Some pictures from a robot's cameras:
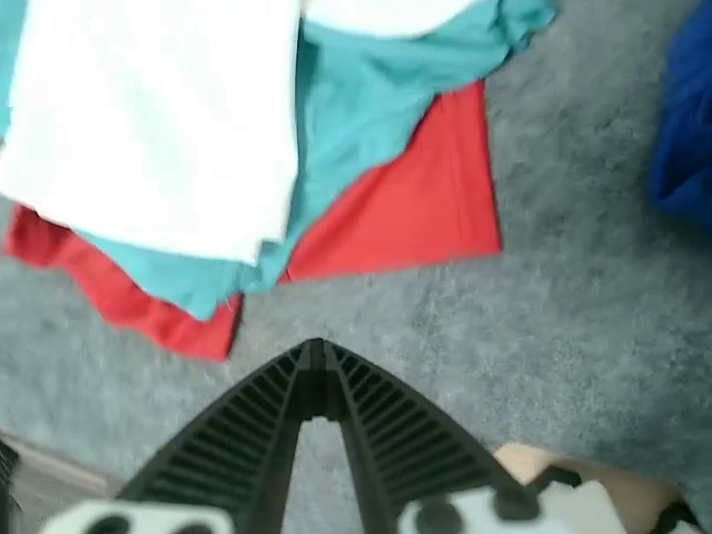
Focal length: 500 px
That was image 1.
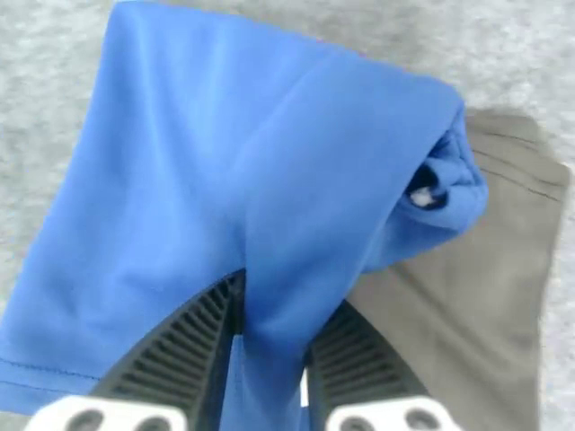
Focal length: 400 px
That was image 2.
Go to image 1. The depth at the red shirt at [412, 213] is 24.3 centimetres.
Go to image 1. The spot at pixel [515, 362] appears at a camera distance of 24.0 centimetres.
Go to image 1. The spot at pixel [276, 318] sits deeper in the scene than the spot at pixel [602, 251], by 4.2 centimetres.
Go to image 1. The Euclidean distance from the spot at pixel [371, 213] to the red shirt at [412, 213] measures 2.0 centimetres.
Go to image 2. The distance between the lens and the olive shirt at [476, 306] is 20.6 centimetres.
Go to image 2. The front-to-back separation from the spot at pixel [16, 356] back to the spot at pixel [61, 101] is 2.5 centimetres.
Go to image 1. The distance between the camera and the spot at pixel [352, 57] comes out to 22.6 centimetres.
